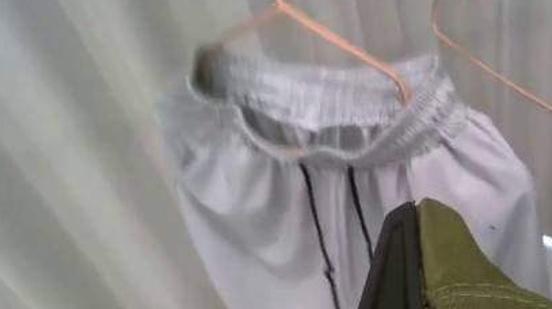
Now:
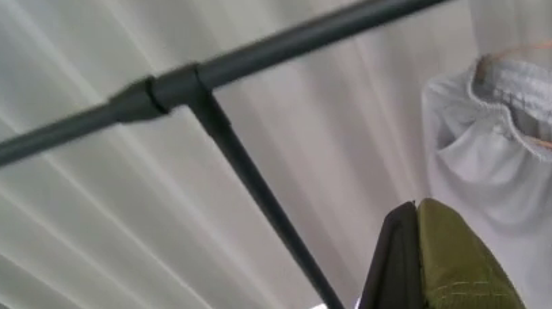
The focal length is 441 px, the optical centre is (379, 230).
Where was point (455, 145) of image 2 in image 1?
[197, 168]
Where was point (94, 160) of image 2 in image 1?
out of view
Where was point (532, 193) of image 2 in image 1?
[296, 216]
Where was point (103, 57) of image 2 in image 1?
out of view
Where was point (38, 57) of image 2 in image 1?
out of view
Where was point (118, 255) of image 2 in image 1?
out of view
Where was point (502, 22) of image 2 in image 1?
hidden
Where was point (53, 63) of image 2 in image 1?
out of view
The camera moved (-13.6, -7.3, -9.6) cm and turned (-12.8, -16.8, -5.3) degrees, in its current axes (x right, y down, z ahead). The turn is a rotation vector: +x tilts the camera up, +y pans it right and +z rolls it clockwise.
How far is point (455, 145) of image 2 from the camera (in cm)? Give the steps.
Match in image 1: (197, 168)
Lens distortion: small
With the camera's turn undone = (197, 168) rotated by (12.8, 16.8, 5.3) degrees = (340, 60)
Parallax in x = 340 − 455 = -115 px
Pixels from centre = 340 − 379 = -39 px
Depth = (focal length × move right − pixels from centre × move ahead) ÷ parallax = (441 × (-13.6) − (-39) × (-9.6)) ÷ (-115) = (-5997.6 − 374.4) ÷ (-115) = -6372 ÷ (-115) = 55.4 cm
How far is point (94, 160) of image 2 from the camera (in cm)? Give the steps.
Match in image 1: out of view, so can't triangulate
Depth by eye ≈ 106.7 cm
